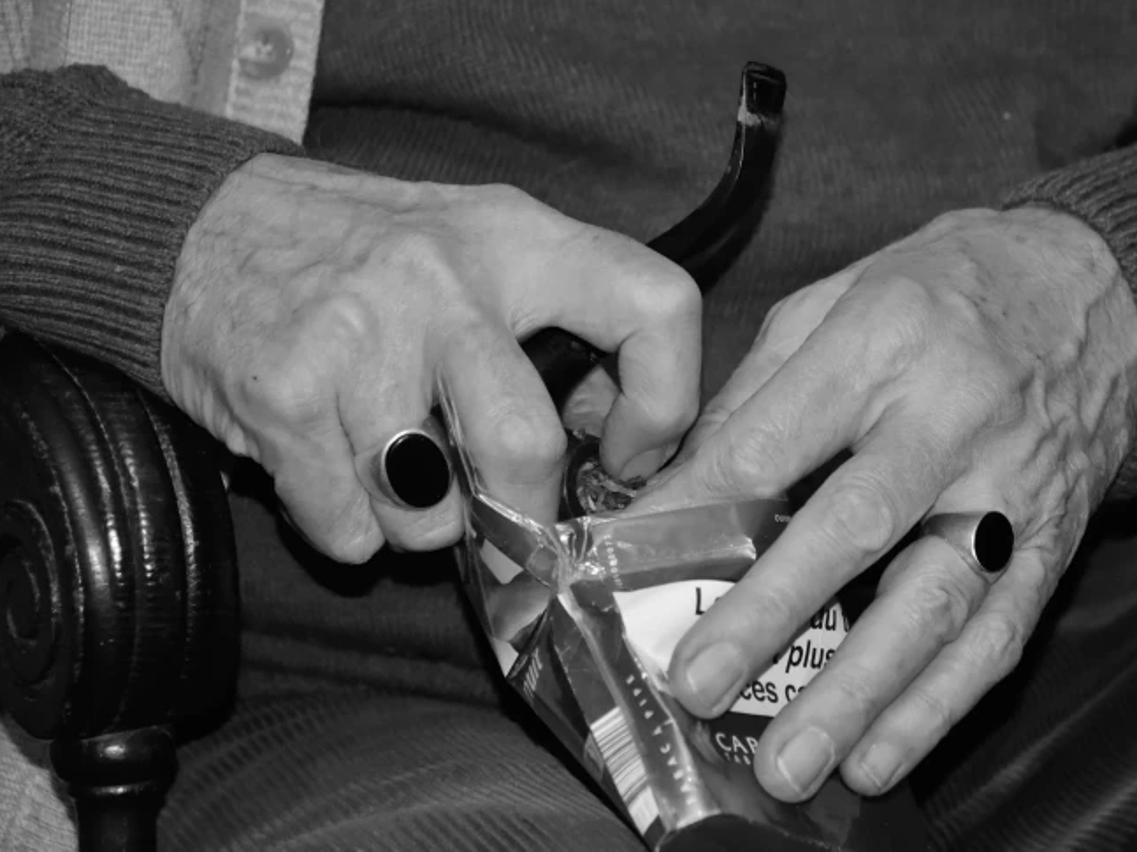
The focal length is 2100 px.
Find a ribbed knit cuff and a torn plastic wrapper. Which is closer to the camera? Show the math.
Ribbed knit cuff: at (102, 220), depth ≈ 49.8 cm
Torn plastic wrapper: at (622, 670), depth ≈ 42.4 cm
Depths: 42.4 < 49.8
Closer: torn plastic wrapper
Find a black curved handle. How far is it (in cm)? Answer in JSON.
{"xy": [695, 227], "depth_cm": 51.4}
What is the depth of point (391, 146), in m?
0.591
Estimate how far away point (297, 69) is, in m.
0.567
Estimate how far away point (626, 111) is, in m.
0.586
